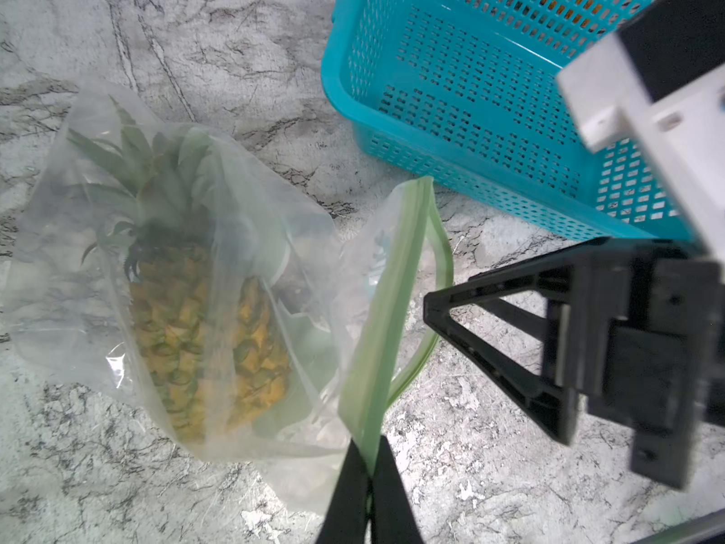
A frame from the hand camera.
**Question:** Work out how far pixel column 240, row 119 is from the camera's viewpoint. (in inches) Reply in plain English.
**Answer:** Pixel column 240, row 119 is at a depth of 12.1 inches.

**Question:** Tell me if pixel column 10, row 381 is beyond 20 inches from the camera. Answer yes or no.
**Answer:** No

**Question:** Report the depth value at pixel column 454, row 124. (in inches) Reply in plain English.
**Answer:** Looking through the camera, pixel column 454, row 124 is about 13.4 inches away.

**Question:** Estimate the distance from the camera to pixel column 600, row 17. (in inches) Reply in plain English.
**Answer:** The camera's distance to pixel column 600, row 17 comes out to 12.5 inches.

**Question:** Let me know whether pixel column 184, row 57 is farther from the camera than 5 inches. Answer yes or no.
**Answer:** Yes

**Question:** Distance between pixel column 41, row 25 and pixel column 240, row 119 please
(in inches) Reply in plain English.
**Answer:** The straight-line distance between pixel column 41, row 25 and pixel column 240, row 119 is 7.5 inches.

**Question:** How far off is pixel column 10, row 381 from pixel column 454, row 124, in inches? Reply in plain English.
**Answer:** The straight-line distance between pixel column 454, row 124 and pixel column 10, row 381 is 18.5 inches.

